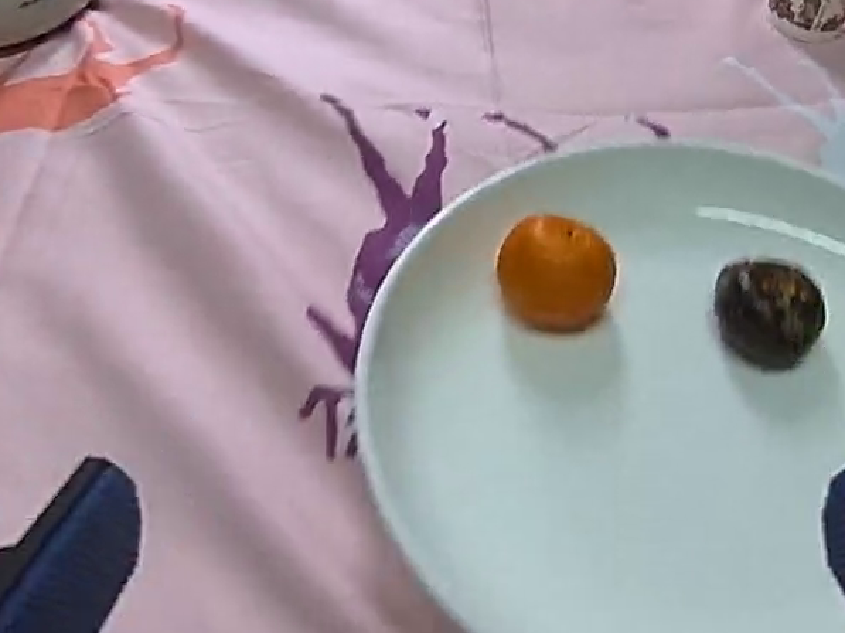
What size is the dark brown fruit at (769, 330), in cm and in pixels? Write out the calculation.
True span ≈ 4.3 cm
Endpoints: (769, 259), (769, 370)
Apparent span = 370 - 259 = 111 px
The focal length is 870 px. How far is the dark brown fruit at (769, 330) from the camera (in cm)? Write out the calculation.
Distance = focal length · true span / apparent span = 870 · 4.3 / 111 = 33.7 cm
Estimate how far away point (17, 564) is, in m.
0.081
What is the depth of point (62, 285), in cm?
34.6
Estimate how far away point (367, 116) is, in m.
0.433
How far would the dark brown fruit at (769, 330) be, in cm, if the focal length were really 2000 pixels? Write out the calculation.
Distance = focal length · true span / apparent span = 2000 · 4.3 / 111 = 77.5 cm
